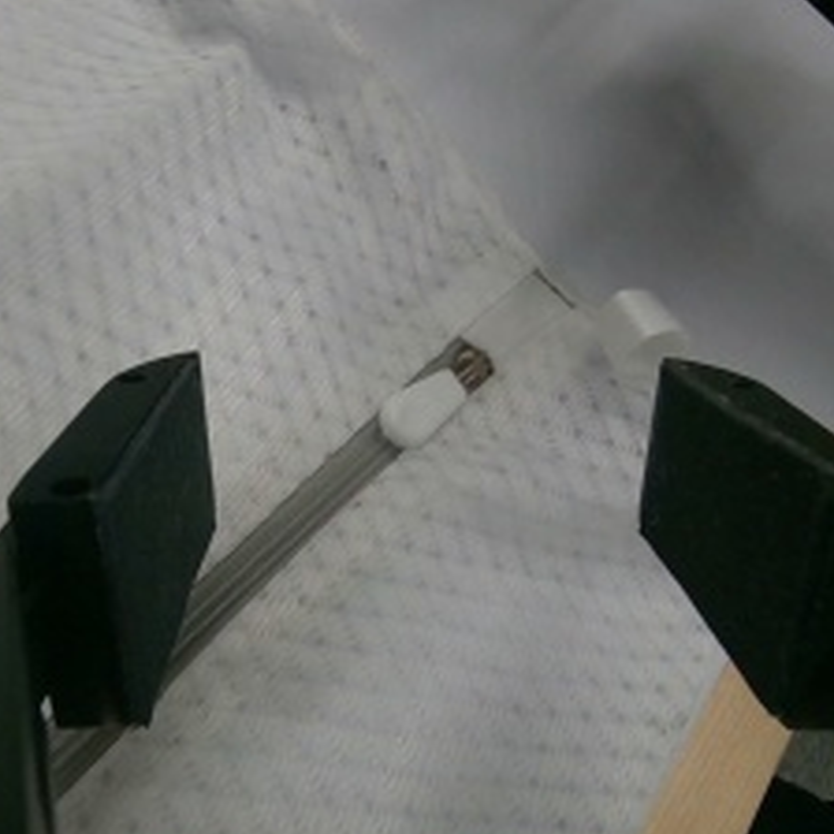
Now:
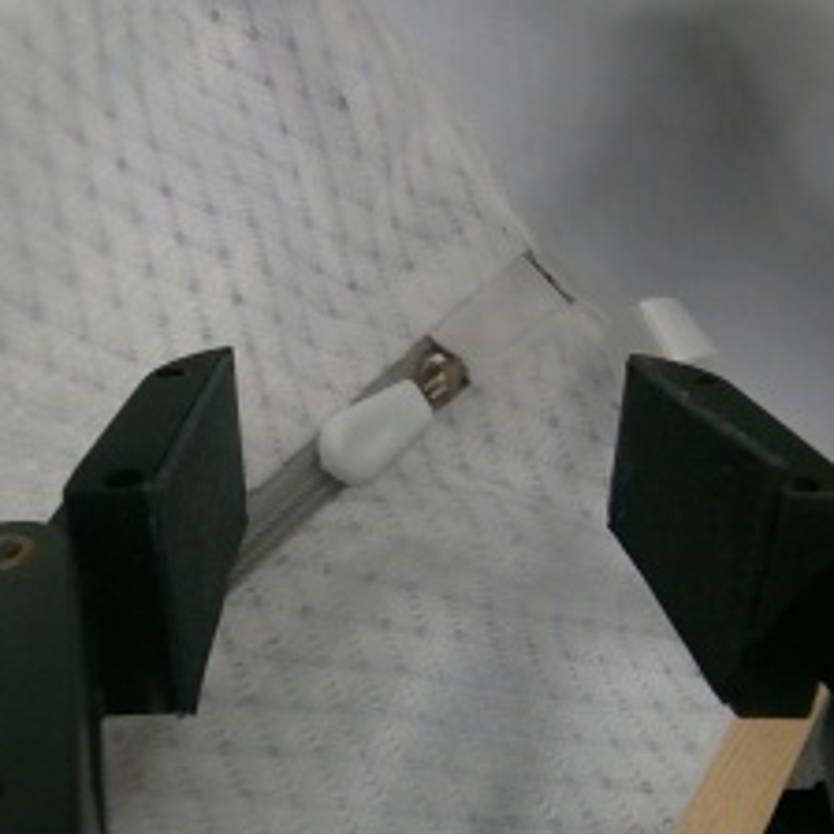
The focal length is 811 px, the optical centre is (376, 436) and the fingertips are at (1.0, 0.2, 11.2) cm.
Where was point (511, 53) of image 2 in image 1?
[514, 117]
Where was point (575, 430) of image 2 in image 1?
[580, 403]
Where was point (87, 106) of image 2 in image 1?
[197, 178]
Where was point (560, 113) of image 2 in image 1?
[556, 161]
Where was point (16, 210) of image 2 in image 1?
[150, 255]
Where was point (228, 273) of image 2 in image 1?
[304, 295]
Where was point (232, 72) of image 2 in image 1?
[298, 148]
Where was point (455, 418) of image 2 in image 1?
[484, 399]
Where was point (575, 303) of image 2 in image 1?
[576, 307]
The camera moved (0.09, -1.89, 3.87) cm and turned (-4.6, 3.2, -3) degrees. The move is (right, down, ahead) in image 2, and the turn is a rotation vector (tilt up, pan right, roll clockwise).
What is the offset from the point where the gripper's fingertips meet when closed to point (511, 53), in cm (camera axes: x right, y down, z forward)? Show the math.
In image 1: (514, 117)
Lens distortion: small
With the camera's turn undone = (514, 117) rotated by (4.6, -3.2, 3) degrees = (490, 49)
Parallax in x = 490 − 511 = -21 px
Pixels from centre = 490 − 376 = 114 px
Depth = (focal length × move right − pixels from centre × move ahead) / parallax = (811 × 0.09 − 114 × 3.87) / (-21) = (72.99 − 441.18) / (-21) = -368.19 / (-21) = 17.5 cm
Right of the camera = (x − centre x) × depth / focal length = (511 − 376) × 17.5 / 811 = 2.9 cm
Down from the camera = (y − centre y) × depth / focal length = (53 − 436) × 17.5 / 811 = -8.3 cm
Offset = (right, down, depth) − fingertips = (2.9, -8.3, 17.5) − (1.0, 0.2, 11.2) = (1.9, -8.5, 6.3) cm
Would the fingertips close on that exact spot? no
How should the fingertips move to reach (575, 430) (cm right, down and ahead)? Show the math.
In image 1: (580, 403)
Lens distortion: small
With the camera's turn undone = (580, 403) rotated by (4.6, -3.2, 3) degrees = (537, 348)
Parallax in y = 348 − 430 = -82 px
Pixels from centre = 348 − 436 = -88 px
Depth = (focal length × move down − pixels from centre × move ahead) / parallax = (811 × (-1.89) − (-88) × 3.87) / (-82) = (-1532.79 − (-340.56)) / (-82) = -1192.23 / (-82) = 14.5 cm
Right of the camera = (x − centre x) × depth / focal length = (575 − 376) × 14.5 / 811 = 3.6 cm
Down from the camera = (y − centre y) × depth / focal length = (430 − 436) × 14.5 / 811 = -0.1 cm
Offset = (right, down, depth) − fingertips = (3.6, -0.1, 14.5) − (1.0, 0.2, 11.2) = (2.6, -0.3, 3.3) cm
Would the fingertips close on that exact spot? no
